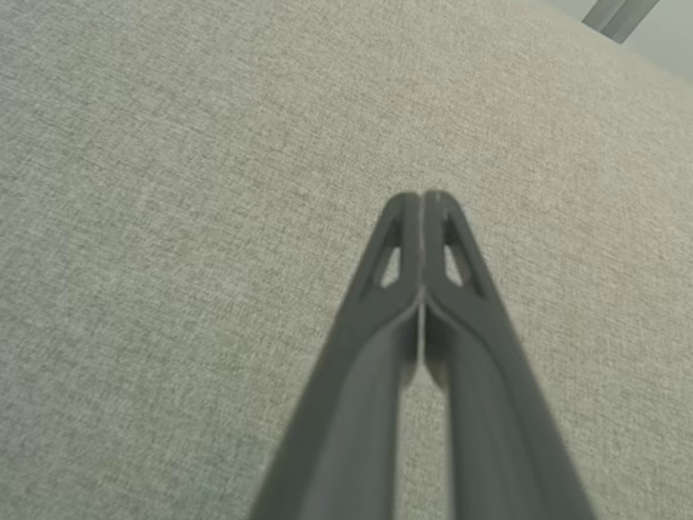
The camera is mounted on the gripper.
(1) Along the viewing direction, how far away is pixel [175, 240]?
[A] 0.102m
[B] 0.185m
Solution: B
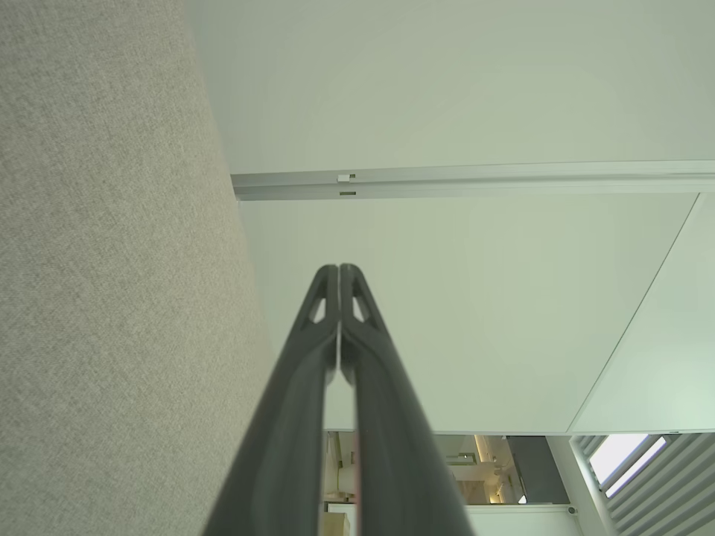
(2) Along the viewing direction, how far away is pixel [177, 208]?
[A] 0.059m
[B] 0.126m
[C] 0.268m
Solution: C
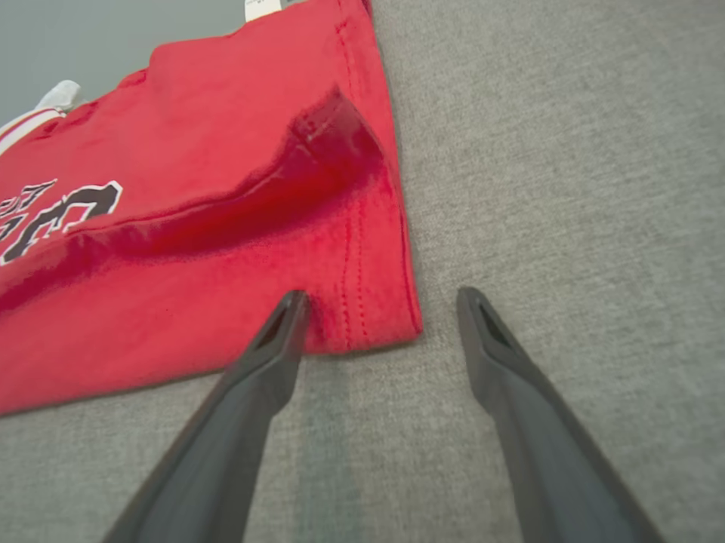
(3) Along the viewing direction, how far away is pixel [236, 483]?
[A] 0.193m
[B] 0.064m
[C] 0.111m
[D] 0.037m
Solution: B
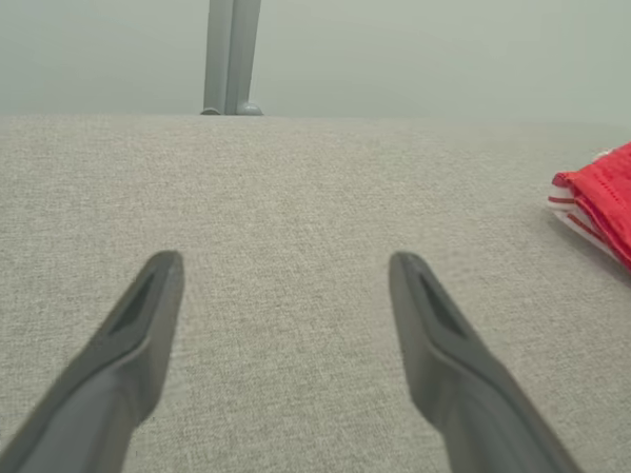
(4) Along the viewing direction, how far away is pixel [125, 252]?
[A] 0.245m
[B] 0.115m
Solution: A
